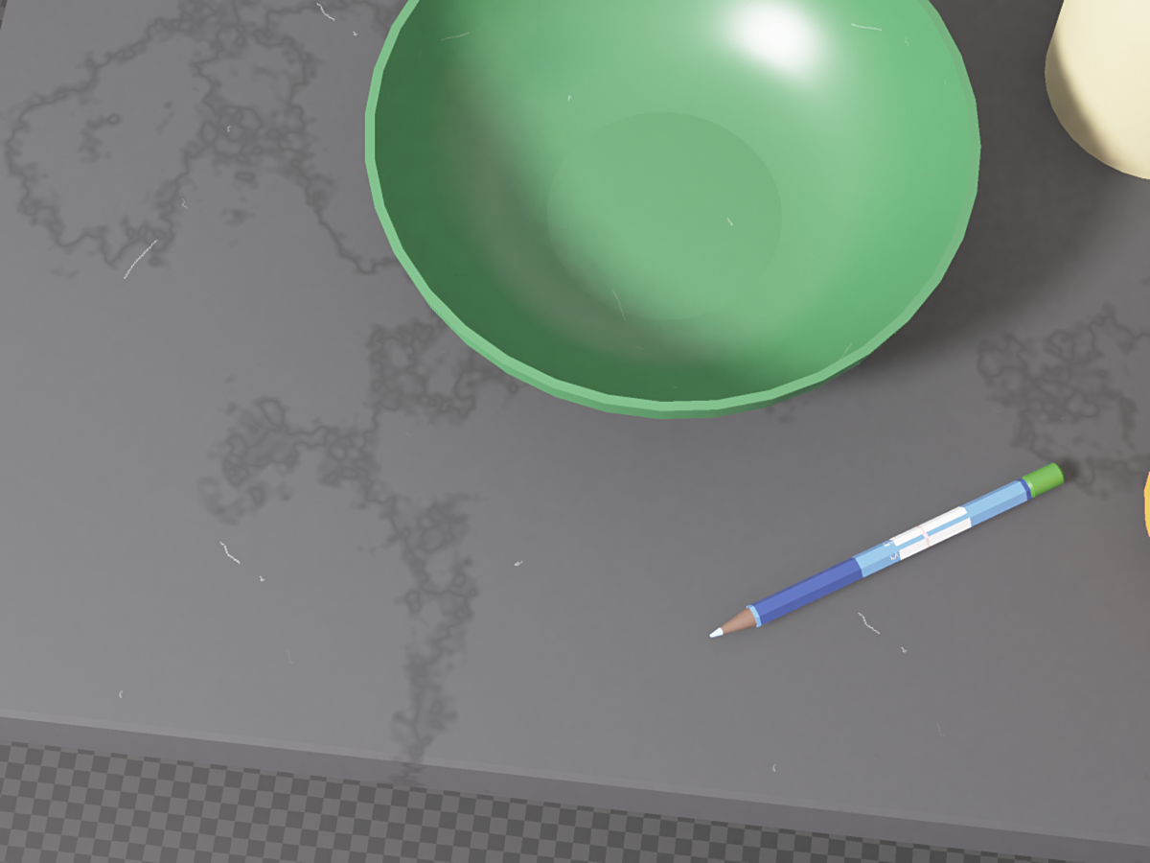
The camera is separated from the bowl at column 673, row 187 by 88 centimetres.
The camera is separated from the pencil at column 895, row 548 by 82 centimetres.
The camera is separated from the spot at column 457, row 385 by 85 centimetres.
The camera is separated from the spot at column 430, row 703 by 81 centimetres.
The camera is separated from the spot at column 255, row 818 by 166 centimetres.
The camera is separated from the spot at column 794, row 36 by 88 centimetres.
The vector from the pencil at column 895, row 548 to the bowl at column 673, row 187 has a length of 15 centimetres.
